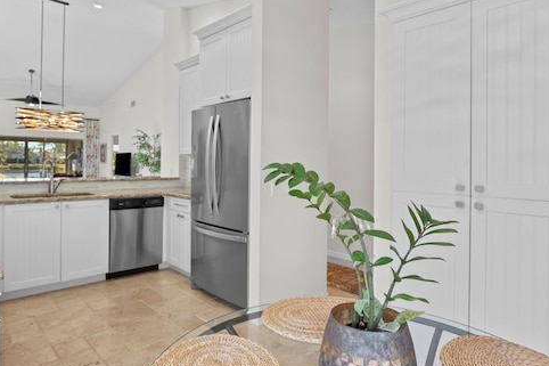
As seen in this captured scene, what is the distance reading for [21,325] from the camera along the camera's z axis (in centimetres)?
272

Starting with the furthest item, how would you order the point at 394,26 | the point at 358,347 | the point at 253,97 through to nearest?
the point at 253,97, the point at 394,26, the point at 358,347

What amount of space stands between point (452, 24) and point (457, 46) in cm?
13

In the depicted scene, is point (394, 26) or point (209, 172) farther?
point (209, 172)

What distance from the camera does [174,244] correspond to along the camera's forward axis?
13.4ft

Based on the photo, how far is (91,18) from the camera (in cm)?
545

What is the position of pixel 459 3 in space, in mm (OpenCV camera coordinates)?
(1026, -999, 2035)

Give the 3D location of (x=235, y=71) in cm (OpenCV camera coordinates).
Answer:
(-37, -103, 325)

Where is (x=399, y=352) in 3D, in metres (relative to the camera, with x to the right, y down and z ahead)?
(0.26, 0.35, 0.79)

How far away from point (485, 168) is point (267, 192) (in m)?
1.61

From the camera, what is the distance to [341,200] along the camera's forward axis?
0.82 m

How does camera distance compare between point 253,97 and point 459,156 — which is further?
point 253,97

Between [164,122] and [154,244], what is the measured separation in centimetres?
179

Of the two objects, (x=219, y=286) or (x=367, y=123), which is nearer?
(x=219, y=286)

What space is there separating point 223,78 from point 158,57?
4570 mm

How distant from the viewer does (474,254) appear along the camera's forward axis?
203 cm

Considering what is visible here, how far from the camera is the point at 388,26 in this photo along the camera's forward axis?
2.36 metres

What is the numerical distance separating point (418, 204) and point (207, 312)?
1.95 metres

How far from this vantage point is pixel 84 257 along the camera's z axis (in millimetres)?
3597

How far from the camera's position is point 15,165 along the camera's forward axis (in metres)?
9.29

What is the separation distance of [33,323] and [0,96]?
8.14 m

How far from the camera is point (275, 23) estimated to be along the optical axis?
3.05 meters

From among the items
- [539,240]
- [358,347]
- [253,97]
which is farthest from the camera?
[253,97]
